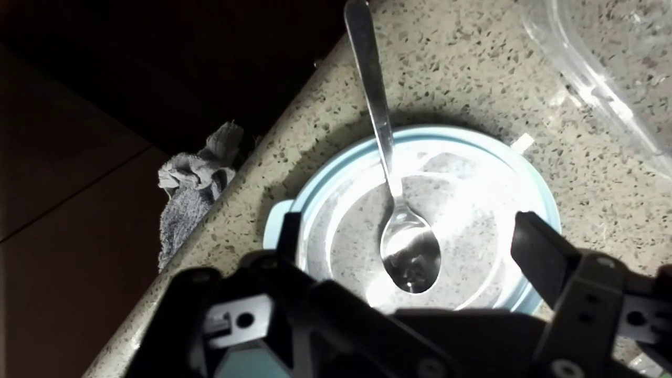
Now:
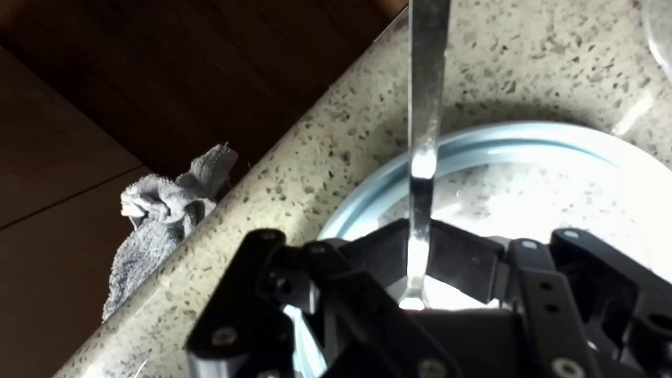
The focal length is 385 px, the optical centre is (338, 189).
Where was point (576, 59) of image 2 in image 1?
[479, 42]
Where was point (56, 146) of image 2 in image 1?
[73, 135]
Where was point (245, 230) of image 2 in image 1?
[262, 185]
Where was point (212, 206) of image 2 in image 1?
[232, 172]
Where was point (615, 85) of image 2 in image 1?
[508, 58]
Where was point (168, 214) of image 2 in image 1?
[199, 182]
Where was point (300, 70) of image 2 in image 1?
[287, 38]
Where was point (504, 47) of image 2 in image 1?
[427, 39]
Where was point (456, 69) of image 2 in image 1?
[396, 58]
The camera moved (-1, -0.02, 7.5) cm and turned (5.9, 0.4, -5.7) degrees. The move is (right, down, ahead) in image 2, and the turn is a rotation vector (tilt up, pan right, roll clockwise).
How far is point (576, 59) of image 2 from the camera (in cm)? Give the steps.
Same point in image 1: (479, 42)
Lens distortion: small
With the camera's turn undone = (479, 42) rotated by (-5.9, -0.4, 5.7) degrees = (483, 100)
Shift in x = 483 − 576 = -93 px
Pixels from centre = 483 − 338 = 145 px
Depth = (focal length × move right − pixels from centre × move ahead) / shift = (385 × (-1) − 145 × 7.5) / (-93) = (-385 − 1087.5) / (-93) = -1472.5 / (-93) = 15.8 cm
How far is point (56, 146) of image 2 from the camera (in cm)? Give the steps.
Same point in image 1: (73, 135)
Lens distortion: small
With the camera's turn undone = (73, 135) rotated by (-5.9, -0.4, 5.7) degrees = (77, 149)
Shift in x = 77 − 56 = 21 px
Pixels from centre = 77 − 338 = -261 px
Depth = (focal length × move right − pixels from centre × move ahead) / shift = (385 × (-1) − (-261) × 7.5) / 21 = (-385 − (-1957.5)) / 21 = 1572.5 / 21 = 74.9 cm
